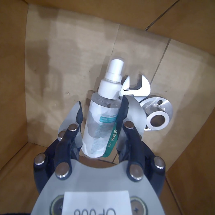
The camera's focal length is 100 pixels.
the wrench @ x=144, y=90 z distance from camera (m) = 0.128
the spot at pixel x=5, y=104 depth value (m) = 0.110
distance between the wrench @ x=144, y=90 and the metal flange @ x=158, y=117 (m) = 0.044
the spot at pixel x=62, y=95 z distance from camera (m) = 0.138
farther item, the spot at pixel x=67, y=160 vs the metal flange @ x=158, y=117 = metal flange @ x=158, y=117
